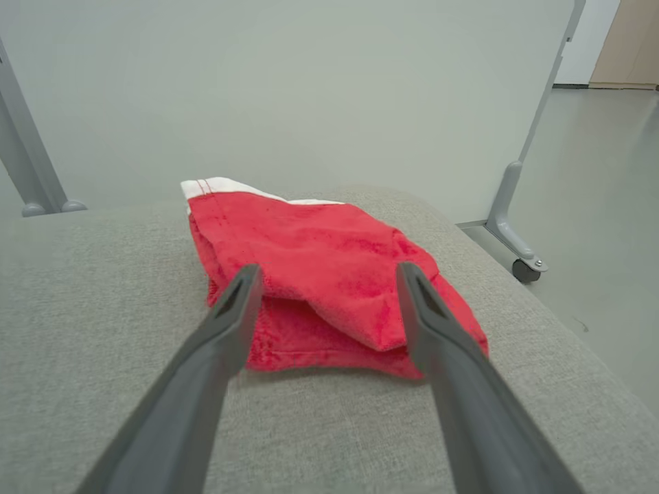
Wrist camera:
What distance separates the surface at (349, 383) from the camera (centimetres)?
18.2
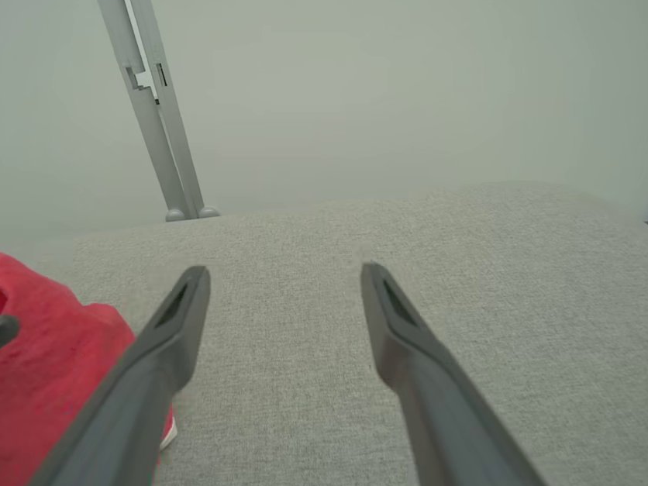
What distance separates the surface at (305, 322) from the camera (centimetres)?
26.7
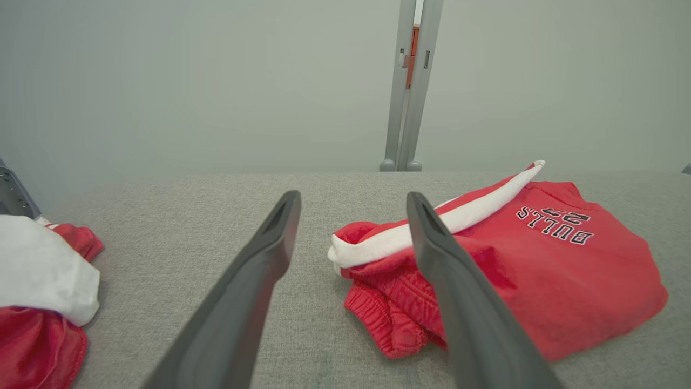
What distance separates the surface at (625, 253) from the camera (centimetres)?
18.4
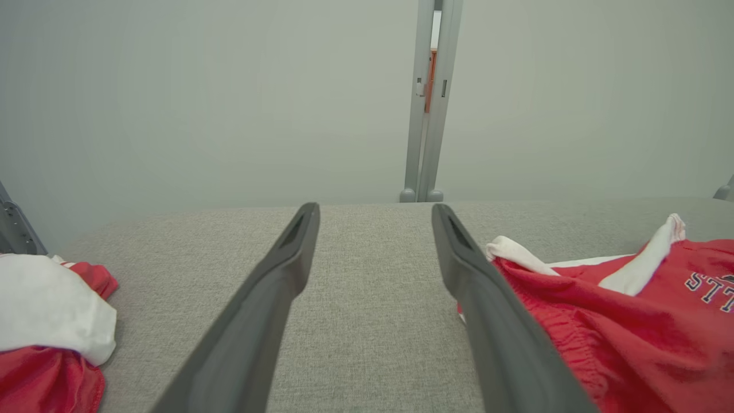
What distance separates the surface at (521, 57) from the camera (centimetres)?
56.2
